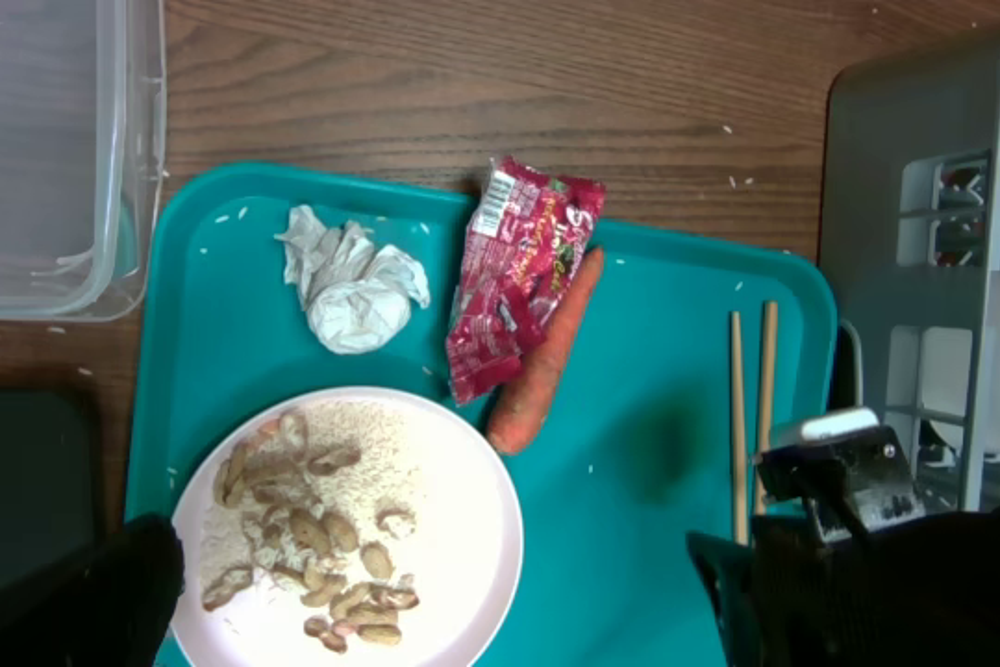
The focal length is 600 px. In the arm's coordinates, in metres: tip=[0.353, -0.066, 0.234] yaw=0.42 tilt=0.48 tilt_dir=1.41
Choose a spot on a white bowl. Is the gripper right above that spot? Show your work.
White bowl: pixel (250, 632)
Where the gripper would land: (342, 369)
Offset right in the picture ≈ -0.048 m
Offset up in the picture ≈ -0.140 m
Picture right, in the arm's axes = (cos(yaw), sin(yaw)) = (cos(0.42), sin(0.42)) = (0.913, 0.408)
Picture up, in the arm's axes = (-sin(yaw), cos(yaw)) = (-0.408, 0.913)
Move = offset right * picture right + offset up * picture up = -0.048 * (0.913, 0.408) + (-0.140) * (-0.408, 0.913) = (0.013, -0.147) m
Goal = tip + move = (0.353, -0.066) + (0.013, -0.147) = (0.366, -0.213) m
Distance to move = sqrt(0.013^2 + (-0.147)^2) = 0.148 m
Lined up (within 0.02 m)? 0.148 >= 0.02, so no
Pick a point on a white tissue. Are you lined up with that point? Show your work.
White tissue: pixel (358, 284)
Where the gripper would land: (342, 369)
Offset right in the picture ≈ 0.006 m
Offset up in the picture ≈ 0.045 m
Picture right, in the arm's axes = (cos(yaw), sin(yaw)) = (cos(0.42), sin(0.42)) = (0.913, 0.408)
Picture up, in the arm's axes = (-sin(yaw), cos(yaw)) = (-0.408, 0.913)
Move = offset right * picture right + offset up * picture up = 0.006 * (0.913, 0.408) + 0.045 * (-0.408, 0.913) = (-0.013, 0.044) m
Goal = tip + move = (0.353, -0.066) + (-0.013, 0.044) = (0.340, -0.022) m
Distance to move = sqrt((-0.013)^2 + 0.044^2) = 0.046 m
Lined up (within 0.02 m)? 0.046 >= 0.02, so no
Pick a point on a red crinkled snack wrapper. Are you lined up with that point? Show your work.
Red crinkled snack wrapper: pixel (534, 219)
Where the gripper would land: (342, 369)
Offset right in the picture ≈ 0.097 m
Offset up in the picture ≈ 0.082 m
Picture right, in the arm's axes = (cos(yaw), sin(yaw)) = (cos(0.42), sin(0.42)) = (0.913, 0.408)
Picture up, in the arm's axes = (-sin(yaw), cos(yaw)) = (-0.408, 0.913)
Move = offset right * picture right + offset up * picture up = 0.097 * (0.913, 0.408) + 0.082 * (-0.408, 0.913) = (0.055, 0.114) m
Goal = tip + move = (0.353, -0.066) + (0.055, 0.114) = (0.408, 0.048) m
Distance to move = sqrt(0.055^2 + 0.114^2) = 0.127 m
Lined up (within 0.02 m)? 0.127 >= 0.02, so no
